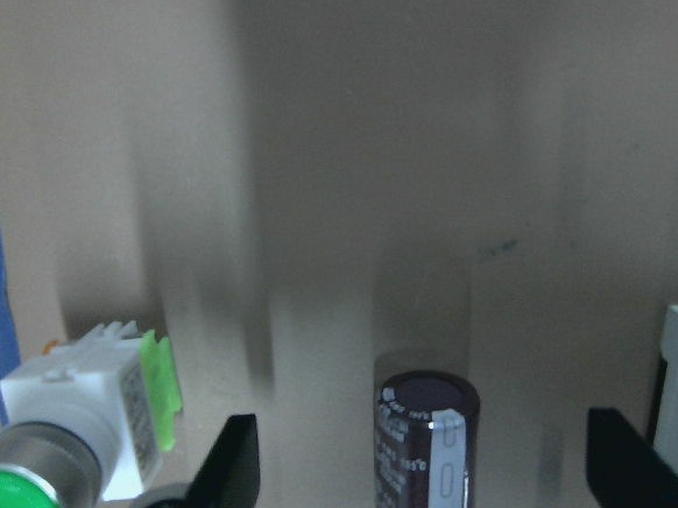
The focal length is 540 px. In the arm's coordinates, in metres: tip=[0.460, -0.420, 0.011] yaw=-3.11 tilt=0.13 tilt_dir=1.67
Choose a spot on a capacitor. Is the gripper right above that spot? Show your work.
Capacitor: at (425, 408)
Where the gripper would land: (417, 423)
Error right in the picture ≈ 0.001 m
Error up in the picture ≈ 0.012 m
Picture right, in the arm's axes = (cos(yaw), sin(yaw)) = (cos(-3.11), sin(-3.11)) = (-1.000, -0.032)
Picture up, in the arm's axes = (-sin(yaw), cos(yaw)) = (0.032, -1.000)
Move = error right × picture right + error up × picture up = 0.001 × (-1.000, -0.032) + 0.012 × (0.032, -1.000) = (-0.001, -0.012) m
Target = tip + move = (0.460, -0.420) + (-0.001, -0.012) = (0.459, -0.432) m
Length of the move = √((-0.001)² + (-0.012)²) = 0.012 m
Lined up (within 0.02 m)? 0.012 < 0.02, so yes
